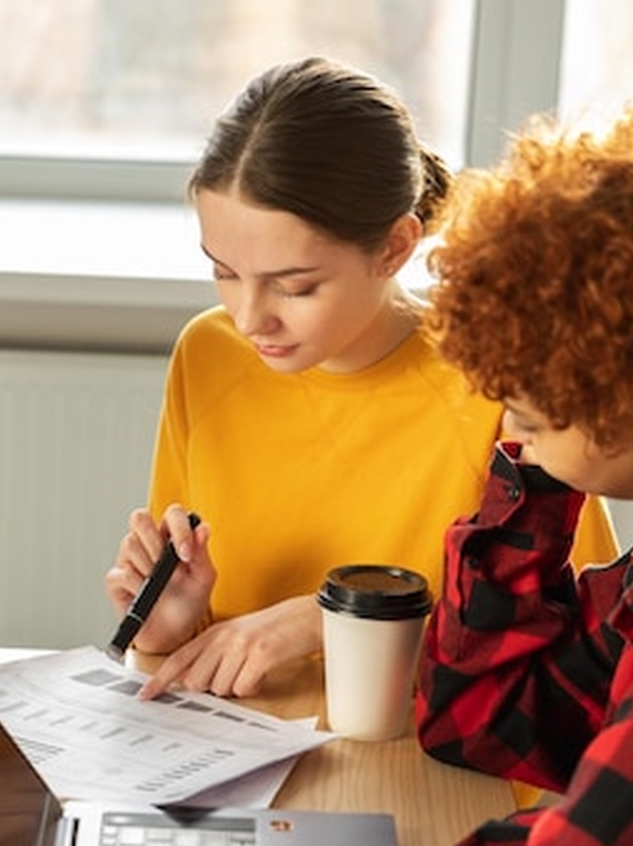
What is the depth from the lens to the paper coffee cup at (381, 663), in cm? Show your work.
Edges: (375, 564), (375, 741)
Real span across the line of sight ≈ 13.2 cm
Apparent span = 741 − 564 = 177 px
Focal length ≈ 2050 px
Distance = focal length × real span ÷ apparent span = 2050 × 13.2 ÷ 177 = 152.9 cm
